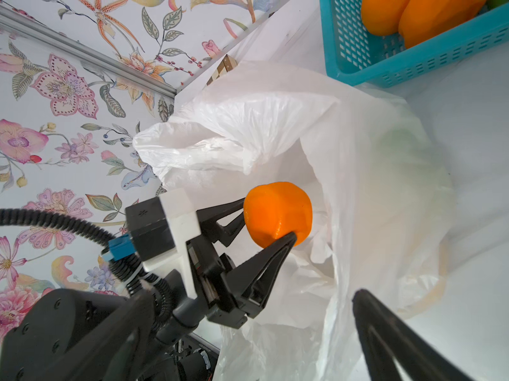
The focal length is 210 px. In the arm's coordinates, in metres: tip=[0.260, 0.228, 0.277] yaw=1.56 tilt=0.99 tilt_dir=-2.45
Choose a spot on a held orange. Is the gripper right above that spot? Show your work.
Held orange: at (278, 213)
Where the gripper would land: (389, 255)
Gap right in the picture ≈ -0.056 m
Gap up in the picture ≈ 0.046 m
Picture right, in the arm's axes = (cos(yaw), sin(yaw)) = (cos(1.56), sin(1.56)) = (0.011, 1.000)
Picture up, in the arm's axes = (-sin(yaw), cos(yaw)) = (-1.000, 0.011)
Move = gap right × picture right + gap up × picture up = -0.056 × (0.011, 1.000) + 0.046 × (-1.000, 0.011) = (-0.047, -0.055) m
Target = tip + move = (0.260, 0.228) + (-0.047, -0.055) = (0.213, 0.173) m
Length of the move = √((-0.047)² + (-0.055)²) = 0.072 m
Lined up (within 0.02 m)? 0.072 ≥ 0.02, so no
